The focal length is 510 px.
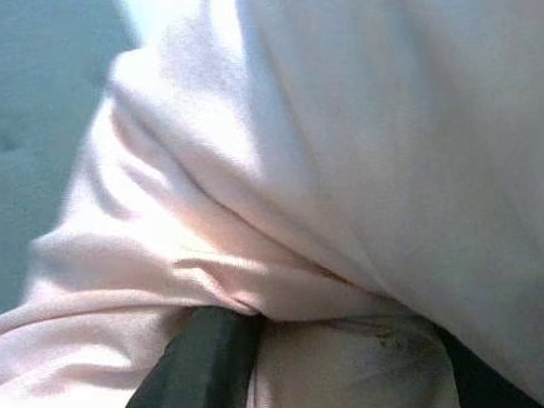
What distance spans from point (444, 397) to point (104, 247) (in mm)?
69

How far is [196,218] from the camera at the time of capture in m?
0.096

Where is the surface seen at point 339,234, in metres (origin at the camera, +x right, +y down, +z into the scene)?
(0.010, 0.005, 0.077)

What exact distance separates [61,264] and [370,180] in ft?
0.232

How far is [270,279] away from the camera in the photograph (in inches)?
3.47

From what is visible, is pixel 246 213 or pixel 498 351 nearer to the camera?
pixel 498 351

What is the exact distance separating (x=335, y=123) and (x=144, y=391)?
0.047 metres

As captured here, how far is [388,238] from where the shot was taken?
6.9cm

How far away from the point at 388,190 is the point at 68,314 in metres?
0.069

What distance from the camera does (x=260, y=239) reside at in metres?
0.090

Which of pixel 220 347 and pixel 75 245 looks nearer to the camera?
pixel 220 347

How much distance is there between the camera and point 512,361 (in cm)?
6.4

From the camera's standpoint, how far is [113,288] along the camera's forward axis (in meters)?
0.103

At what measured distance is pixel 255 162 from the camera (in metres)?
0.084

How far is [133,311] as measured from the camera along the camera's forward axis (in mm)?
97

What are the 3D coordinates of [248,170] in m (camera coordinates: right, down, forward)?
(-0.004, -0.005, 0.085)

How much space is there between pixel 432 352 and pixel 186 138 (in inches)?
2.30

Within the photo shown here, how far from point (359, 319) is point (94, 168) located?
6.4cm

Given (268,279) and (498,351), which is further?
(268,279)

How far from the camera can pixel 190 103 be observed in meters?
0.093

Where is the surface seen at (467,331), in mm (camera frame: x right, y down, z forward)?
(26, 17, 66)
